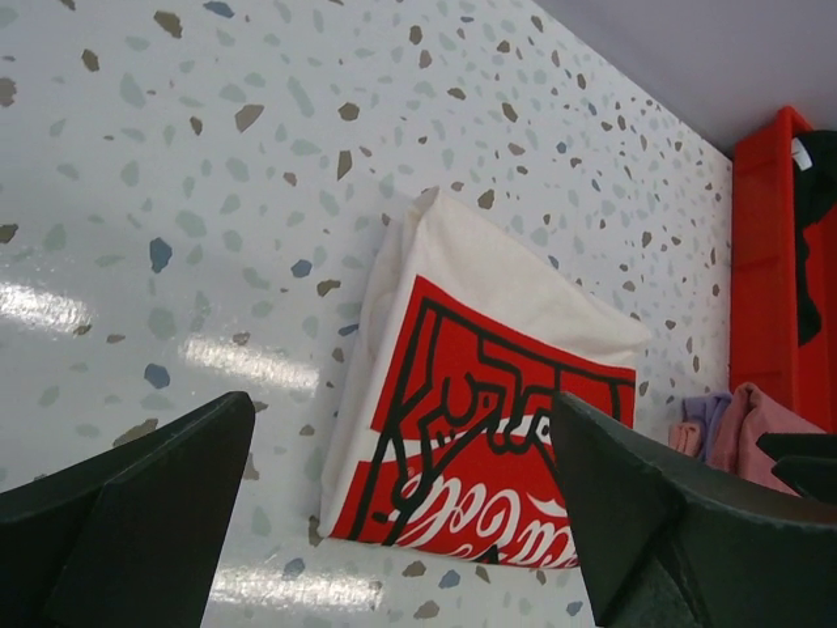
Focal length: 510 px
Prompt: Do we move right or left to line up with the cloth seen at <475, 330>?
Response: right

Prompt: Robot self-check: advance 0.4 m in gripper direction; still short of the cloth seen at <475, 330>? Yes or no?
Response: no

